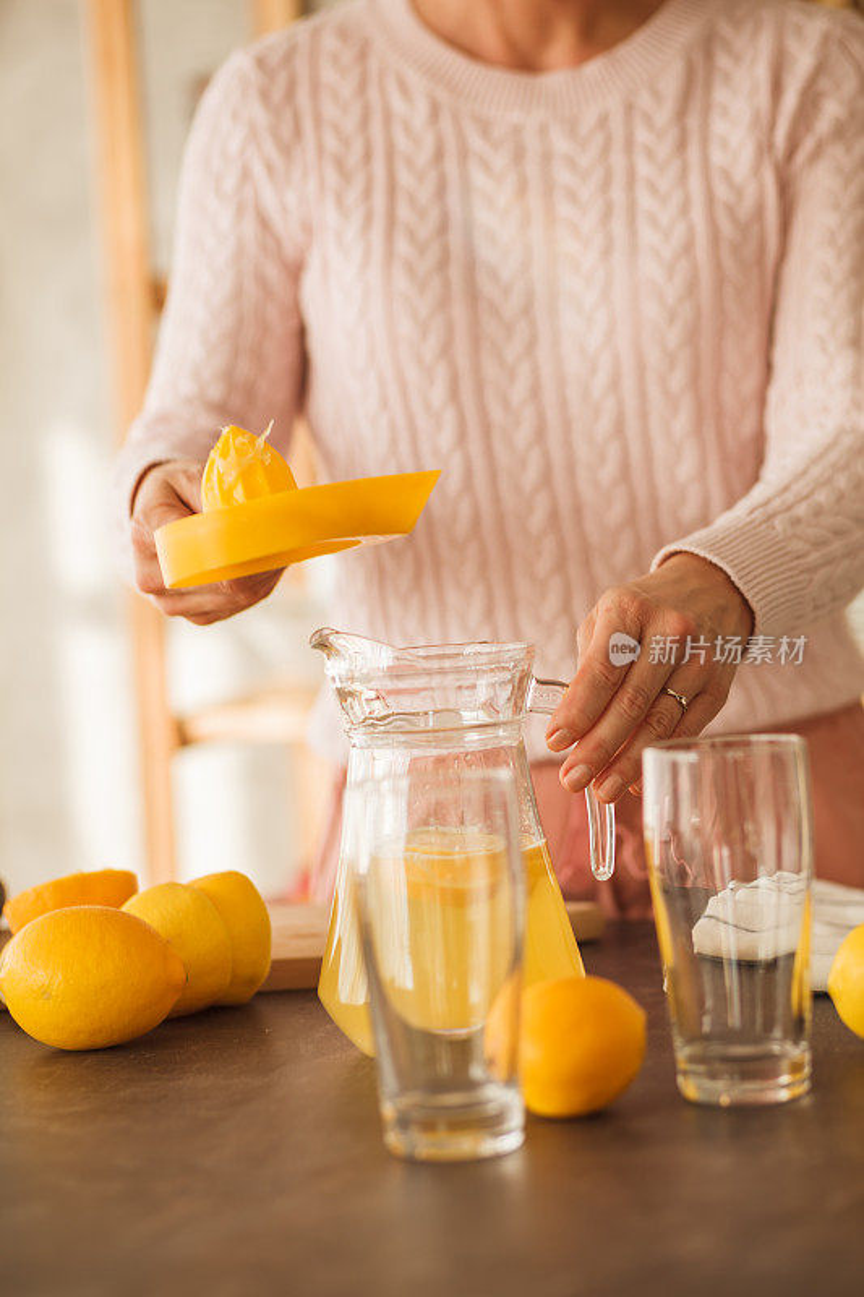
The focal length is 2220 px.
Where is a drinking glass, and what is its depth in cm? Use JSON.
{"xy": [443, 957], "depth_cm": 97.0}
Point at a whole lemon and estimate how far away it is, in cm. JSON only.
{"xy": [577, 1044], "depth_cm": 99.1}
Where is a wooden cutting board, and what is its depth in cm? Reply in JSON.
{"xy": [313, 934], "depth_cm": 136.5}
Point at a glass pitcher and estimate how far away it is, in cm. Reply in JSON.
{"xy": [443, 740], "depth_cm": 107.0}
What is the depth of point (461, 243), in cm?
174.3
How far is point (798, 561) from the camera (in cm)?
144.1
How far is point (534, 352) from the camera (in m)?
1.732
